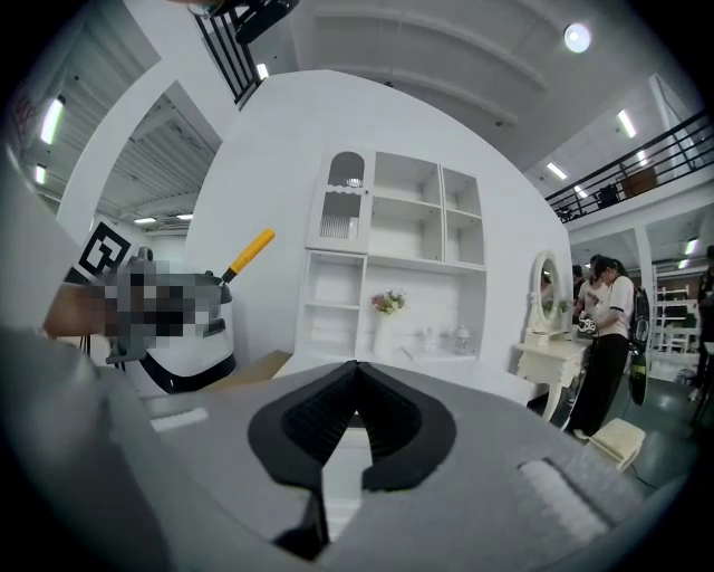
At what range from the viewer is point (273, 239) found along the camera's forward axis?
0.991m

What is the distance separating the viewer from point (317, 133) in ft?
3.495

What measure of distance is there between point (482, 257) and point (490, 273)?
13.96 inches

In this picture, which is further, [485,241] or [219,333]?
[485,241]

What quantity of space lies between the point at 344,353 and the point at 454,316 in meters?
0.753

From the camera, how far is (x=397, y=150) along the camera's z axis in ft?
3.579

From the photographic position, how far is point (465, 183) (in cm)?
92.0

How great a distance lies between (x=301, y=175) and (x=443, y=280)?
3.916 ft

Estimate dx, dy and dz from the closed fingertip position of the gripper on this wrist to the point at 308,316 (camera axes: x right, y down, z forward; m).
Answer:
(-0.245, 0.130, 0.730)

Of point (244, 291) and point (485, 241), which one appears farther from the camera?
point (244, 291)

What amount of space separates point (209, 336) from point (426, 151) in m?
1.847

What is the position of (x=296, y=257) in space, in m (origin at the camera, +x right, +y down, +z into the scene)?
(-0.374, -0.145, 0.990)

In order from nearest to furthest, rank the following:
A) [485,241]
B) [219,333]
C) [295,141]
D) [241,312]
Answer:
[219,333], [485,241], [241,312], [295,141]

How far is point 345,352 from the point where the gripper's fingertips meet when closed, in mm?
754

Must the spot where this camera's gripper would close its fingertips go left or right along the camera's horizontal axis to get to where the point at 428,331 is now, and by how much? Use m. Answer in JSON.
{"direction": "right", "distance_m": 0.402}

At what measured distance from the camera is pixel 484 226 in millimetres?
825

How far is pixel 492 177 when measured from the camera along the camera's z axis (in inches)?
44.80

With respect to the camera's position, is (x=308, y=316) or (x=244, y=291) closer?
(x=308, y=316)

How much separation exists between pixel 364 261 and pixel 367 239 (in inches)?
4.11

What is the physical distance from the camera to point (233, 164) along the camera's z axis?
3.338 ft

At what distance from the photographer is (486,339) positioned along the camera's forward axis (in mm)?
1010

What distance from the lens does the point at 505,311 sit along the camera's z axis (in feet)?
3.390

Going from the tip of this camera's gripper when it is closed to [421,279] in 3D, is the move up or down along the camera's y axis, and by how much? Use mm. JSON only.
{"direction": "up", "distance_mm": 61}

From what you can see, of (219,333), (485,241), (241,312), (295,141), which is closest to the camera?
(219,333)

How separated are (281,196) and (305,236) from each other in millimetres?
351

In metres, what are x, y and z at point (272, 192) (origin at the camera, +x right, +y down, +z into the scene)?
(-0.583, -0.609, 1.012)

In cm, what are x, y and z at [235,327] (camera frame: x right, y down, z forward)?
(-79.3, 30.5, 94.2)
